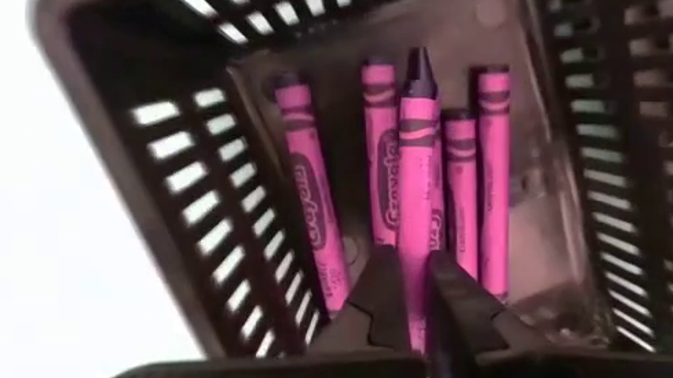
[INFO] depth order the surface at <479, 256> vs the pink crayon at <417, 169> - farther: The surface at <479, 256>
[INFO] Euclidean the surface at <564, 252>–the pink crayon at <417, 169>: 6.6 centimeters
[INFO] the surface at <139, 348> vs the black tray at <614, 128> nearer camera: The black tray at <614, 128>
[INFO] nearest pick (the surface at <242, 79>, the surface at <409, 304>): The surface at <409, 304>
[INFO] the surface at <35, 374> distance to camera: 15.3 centimeters
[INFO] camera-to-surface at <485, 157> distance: 12.2 centimeters
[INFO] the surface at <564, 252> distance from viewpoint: 13.6 centimeters
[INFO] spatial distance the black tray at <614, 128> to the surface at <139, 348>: 15.8 centimeters
